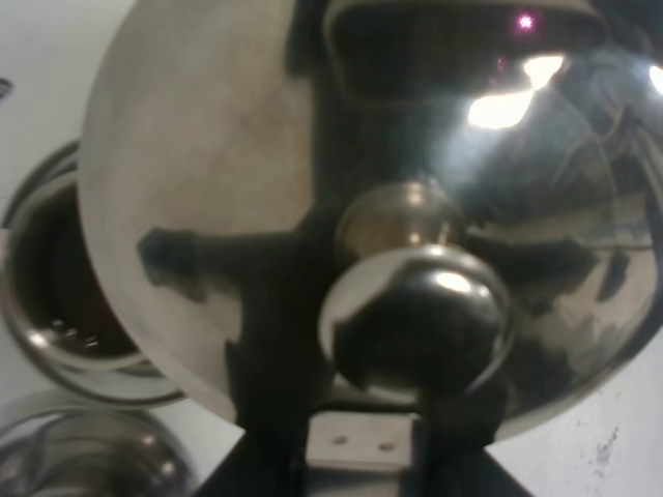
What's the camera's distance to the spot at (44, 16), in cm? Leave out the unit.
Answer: 22.1
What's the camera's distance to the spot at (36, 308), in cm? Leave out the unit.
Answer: 18.6
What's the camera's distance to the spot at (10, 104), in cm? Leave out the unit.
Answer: 22.1
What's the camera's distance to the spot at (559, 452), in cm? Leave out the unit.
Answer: 22.4
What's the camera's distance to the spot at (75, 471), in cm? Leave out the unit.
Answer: 19.2
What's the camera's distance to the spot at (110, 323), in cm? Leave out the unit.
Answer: 18.9
